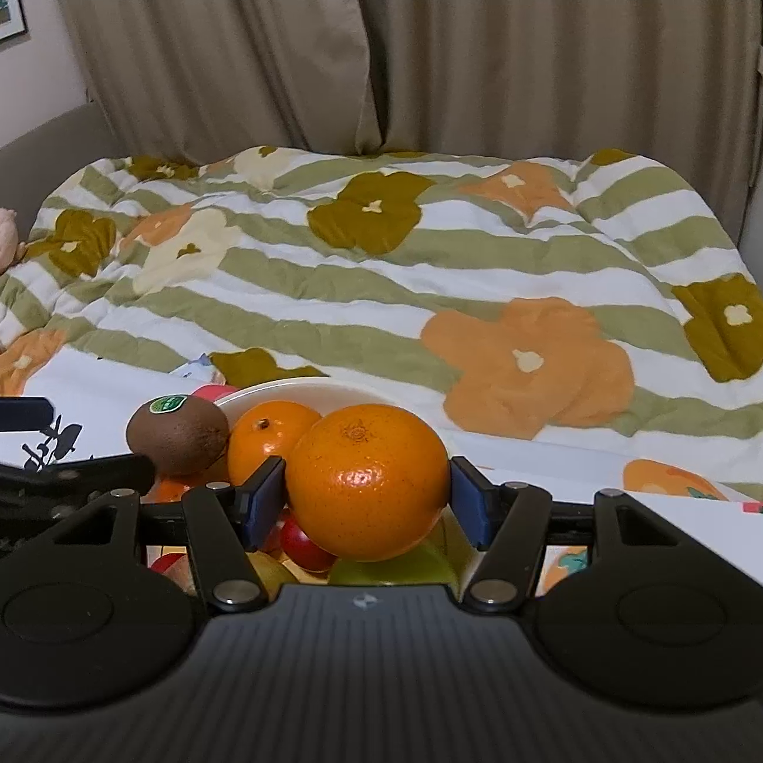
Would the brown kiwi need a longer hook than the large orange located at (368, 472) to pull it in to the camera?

Yes.

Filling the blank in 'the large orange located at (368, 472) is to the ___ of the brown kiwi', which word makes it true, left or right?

Right.

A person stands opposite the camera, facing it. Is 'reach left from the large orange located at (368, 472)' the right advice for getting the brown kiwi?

No.

